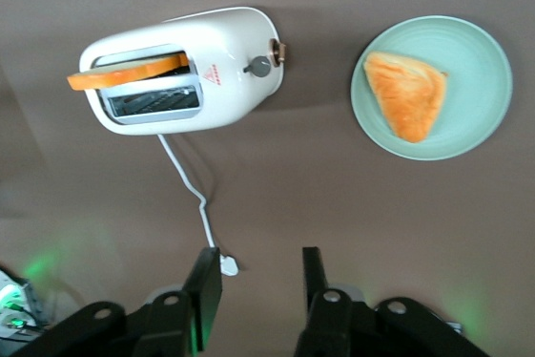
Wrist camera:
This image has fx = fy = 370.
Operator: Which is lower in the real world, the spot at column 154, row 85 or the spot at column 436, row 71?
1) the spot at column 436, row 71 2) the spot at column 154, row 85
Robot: 1) the spot at column 436, row 71
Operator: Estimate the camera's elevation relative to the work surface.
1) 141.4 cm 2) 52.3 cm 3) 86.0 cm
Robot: 2) 52.3 cm
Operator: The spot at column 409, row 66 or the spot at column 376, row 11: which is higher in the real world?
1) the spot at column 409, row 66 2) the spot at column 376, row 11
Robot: 1) the spot at column 409, row 66
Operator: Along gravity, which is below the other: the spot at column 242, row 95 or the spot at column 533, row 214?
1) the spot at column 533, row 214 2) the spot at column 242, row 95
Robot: 1) the spot at column 533, row 214
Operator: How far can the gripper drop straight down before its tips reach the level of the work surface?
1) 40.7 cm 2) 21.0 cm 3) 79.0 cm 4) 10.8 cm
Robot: 1) 40.7 cm
